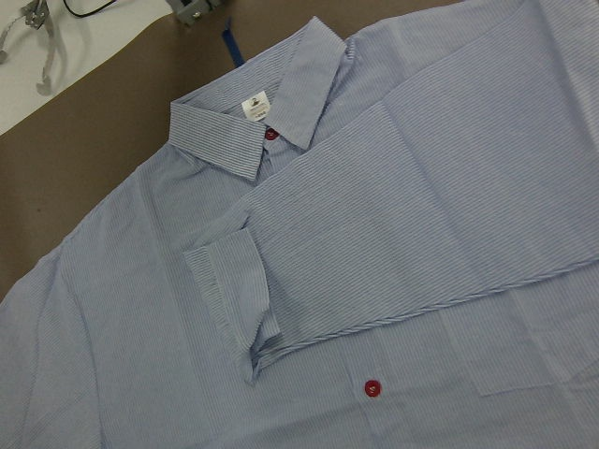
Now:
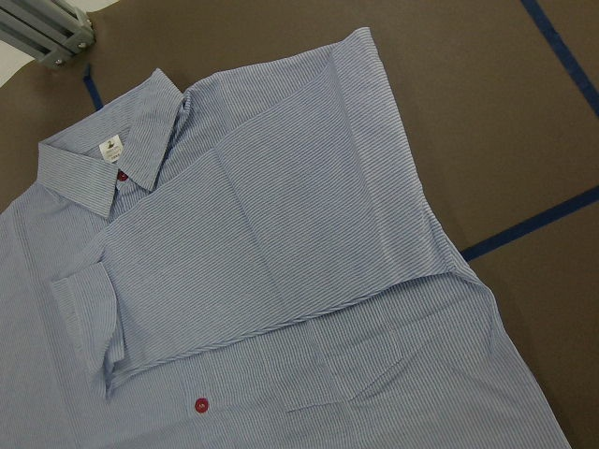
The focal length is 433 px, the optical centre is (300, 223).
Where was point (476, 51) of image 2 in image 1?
out of view
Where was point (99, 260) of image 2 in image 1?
[243, 226]
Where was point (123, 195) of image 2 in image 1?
[271, 156]
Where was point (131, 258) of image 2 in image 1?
[282, 223]
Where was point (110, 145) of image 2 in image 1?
[255, 102]
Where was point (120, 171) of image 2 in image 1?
[268, 129]
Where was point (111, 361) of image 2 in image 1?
[265, 337]
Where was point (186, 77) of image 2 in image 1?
[344, 26]
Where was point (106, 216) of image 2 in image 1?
[252, 178]
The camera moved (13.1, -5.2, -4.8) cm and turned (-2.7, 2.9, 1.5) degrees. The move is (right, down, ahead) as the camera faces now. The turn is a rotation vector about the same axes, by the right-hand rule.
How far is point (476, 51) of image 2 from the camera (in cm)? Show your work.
In image 1: out of view, so can't triangulate
Estimated depth ≈ 36.4 cm
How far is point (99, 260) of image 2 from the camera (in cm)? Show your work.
In image 1: (243, 226)
Lens distortion: small
With the camera's turn undone = (243, 226) rotated by (2.7, -2.9, -1.5) degrees = (220, 207)
Disparity in x = 220 - 99 = 121 px
Pixels from centre = 220 - 300 = -80 px
Depth = (focal length * move right - pixels from centre * move ahead) / disparity = (433 * 13.1 - (-80) * (-4.8)) / 121 = (5672.3 - 384) / 121 = 5288.3 / 121 = 43.7 cm
